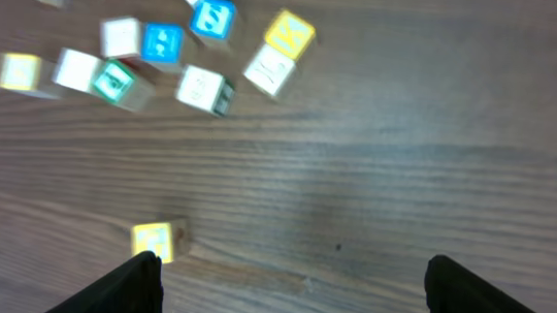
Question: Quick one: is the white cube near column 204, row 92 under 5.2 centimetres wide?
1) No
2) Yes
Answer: 2

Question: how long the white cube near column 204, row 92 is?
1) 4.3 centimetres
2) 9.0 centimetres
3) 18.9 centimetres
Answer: 1

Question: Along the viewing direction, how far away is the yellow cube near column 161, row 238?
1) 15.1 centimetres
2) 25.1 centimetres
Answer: 2

